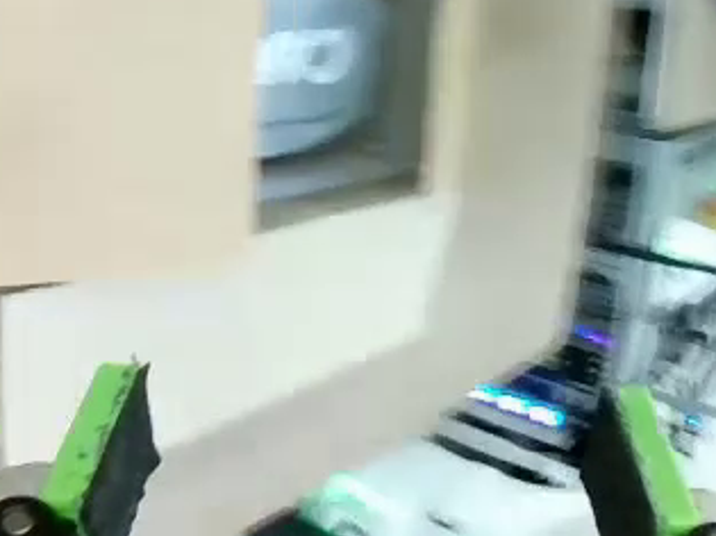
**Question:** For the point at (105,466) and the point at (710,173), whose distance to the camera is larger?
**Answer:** The point at (710,173).

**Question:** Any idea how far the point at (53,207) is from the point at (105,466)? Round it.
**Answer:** 10 in.

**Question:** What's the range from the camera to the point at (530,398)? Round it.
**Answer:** 95 in.

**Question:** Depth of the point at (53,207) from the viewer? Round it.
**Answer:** 13 in.

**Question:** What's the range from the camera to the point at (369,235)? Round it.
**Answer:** 20 in.

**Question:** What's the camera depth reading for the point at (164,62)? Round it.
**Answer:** 14 in.

